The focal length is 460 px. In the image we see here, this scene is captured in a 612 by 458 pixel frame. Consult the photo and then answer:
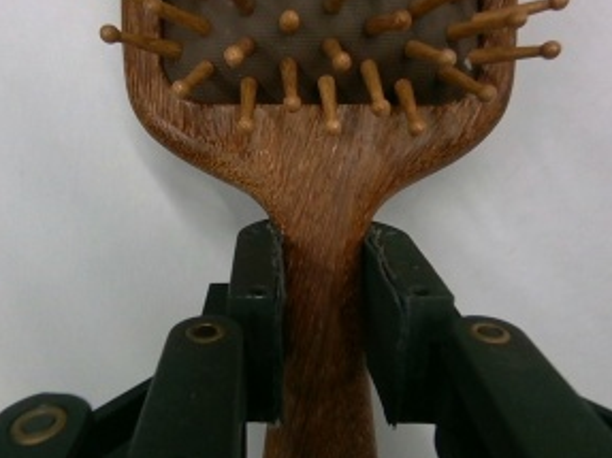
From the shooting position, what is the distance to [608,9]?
134 millimetres

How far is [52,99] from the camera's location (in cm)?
11.9

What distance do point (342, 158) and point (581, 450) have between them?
0.056 m

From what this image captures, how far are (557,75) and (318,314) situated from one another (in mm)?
98

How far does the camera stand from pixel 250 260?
80mm

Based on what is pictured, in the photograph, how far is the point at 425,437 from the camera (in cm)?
10.7

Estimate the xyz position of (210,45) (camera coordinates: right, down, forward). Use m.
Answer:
(-0.017, -0.033, 0.083)

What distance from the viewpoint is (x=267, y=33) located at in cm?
8.2

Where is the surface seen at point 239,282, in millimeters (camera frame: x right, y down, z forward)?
(-11, 9, 74)

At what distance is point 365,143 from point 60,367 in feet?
0.308

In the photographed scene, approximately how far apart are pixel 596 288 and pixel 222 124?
107mm

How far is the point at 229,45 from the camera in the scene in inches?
3.24

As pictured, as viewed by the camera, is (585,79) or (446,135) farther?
(585,79)

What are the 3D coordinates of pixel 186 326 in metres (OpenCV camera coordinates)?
(-0.018, 0.015, 0.069)

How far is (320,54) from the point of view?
83 millimetres

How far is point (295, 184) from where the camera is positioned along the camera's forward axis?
0.087 m

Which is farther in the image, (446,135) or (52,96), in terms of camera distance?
(52,96)

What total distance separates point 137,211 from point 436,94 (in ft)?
0.255

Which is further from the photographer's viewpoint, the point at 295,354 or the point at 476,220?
the point at 476,220

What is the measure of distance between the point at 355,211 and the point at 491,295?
5.7 cm

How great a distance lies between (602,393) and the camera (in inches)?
4.90
